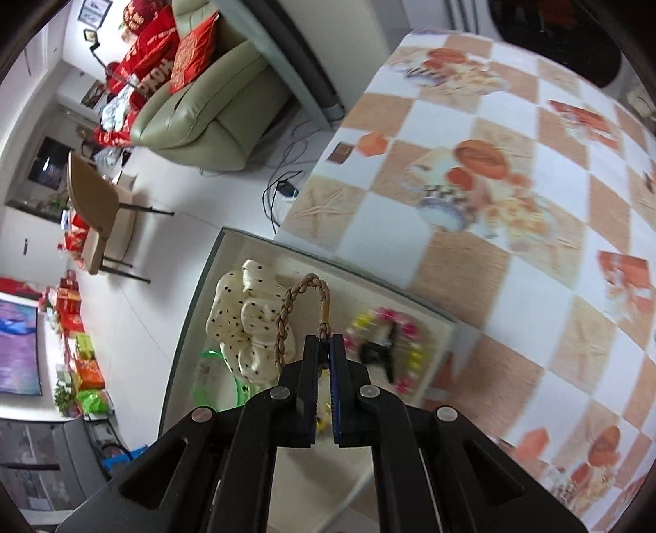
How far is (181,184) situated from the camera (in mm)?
1361

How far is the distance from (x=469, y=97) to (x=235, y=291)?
0.299 meters

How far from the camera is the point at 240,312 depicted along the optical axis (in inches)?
7.60

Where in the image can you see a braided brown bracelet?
(301, 312)

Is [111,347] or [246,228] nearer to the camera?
[246,228]

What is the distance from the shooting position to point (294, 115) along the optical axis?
1.051 meters

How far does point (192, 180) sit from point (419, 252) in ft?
5.035

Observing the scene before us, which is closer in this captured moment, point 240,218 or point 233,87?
point 233,87

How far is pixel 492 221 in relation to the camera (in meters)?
0.160

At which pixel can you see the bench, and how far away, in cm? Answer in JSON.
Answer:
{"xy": [533, 254], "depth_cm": 14.2}

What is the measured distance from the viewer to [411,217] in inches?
7.40

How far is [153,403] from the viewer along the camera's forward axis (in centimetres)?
113.7

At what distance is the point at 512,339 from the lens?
140 mm

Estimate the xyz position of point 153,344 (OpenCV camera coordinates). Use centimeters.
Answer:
(-97.5, 37.7, 119.3)

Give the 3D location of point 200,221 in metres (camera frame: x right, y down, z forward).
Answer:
(-0.628, -0.302, 1.180)

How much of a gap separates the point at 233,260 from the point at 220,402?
149 mm

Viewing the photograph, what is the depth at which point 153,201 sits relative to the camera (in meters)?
1.511

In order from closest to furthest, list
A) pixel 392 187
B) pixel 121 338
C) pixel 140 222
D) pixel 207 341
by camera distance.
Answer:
1. pixel 392 187
2. pixel 207 341
3. pixel 121 338
4. pixel 140 222

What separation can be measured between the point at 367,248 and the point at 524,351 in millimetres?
151
